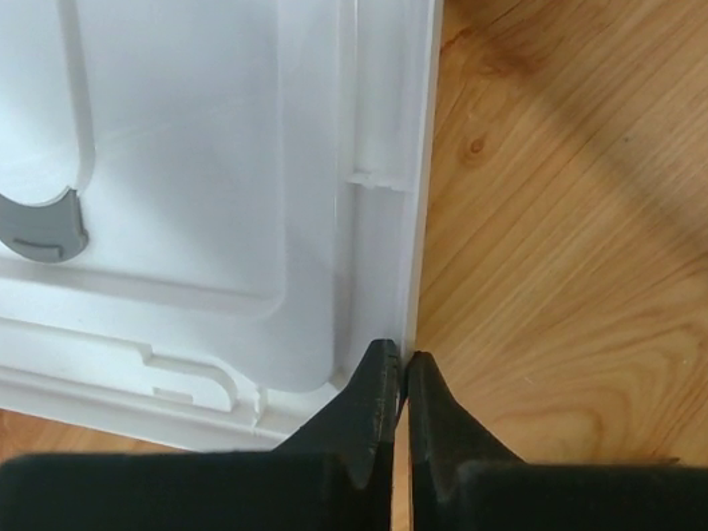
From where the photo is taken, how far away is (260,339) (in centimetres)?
16.6

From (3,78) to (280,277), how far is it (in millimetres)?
88

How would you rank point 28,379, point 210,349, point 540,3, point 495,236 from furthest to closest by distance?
point 28,379 → point 210,349 → point 495,236 → point 540,3

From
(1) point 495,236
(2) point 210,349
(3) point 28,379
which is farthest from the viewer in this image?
(3) point 28,379

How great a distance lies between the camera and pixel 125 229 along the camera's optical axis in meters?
0.17

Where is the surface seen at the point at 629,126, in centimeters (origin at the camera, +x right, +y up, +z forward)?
(6.1, 3.1, 12.3)

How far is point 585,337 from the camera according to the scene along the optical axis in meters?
0.14

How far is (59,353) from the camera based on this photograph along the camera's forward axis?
19.0 cm

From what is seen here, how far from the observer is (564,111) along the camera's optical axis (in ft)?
0.41

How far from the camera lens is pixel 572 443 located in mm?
157

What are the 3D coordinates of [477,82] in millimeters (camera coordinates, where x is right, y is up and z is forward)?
(28, 41, 129)

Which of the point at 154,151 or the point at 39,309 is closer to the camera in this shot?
the point at 154,151

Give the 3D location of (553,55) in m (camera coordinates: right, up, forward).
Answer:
(0.043, 0.045, 0.122)

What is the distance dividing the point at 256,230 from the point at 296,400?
52mm

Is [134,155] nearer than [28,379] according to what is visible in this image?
Yes

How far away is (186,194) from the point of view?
15.9 centimetres

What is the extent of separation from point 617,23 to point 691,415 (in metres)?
0.10

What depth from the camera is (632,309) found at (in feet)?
0.45

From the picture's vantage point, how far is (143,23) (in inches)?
5.68

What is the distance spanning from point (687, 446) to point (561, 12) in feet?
0.38

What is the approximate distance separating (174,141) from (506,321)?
98 mm

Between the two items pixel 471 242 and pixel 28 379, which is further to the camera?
pixel 28 379
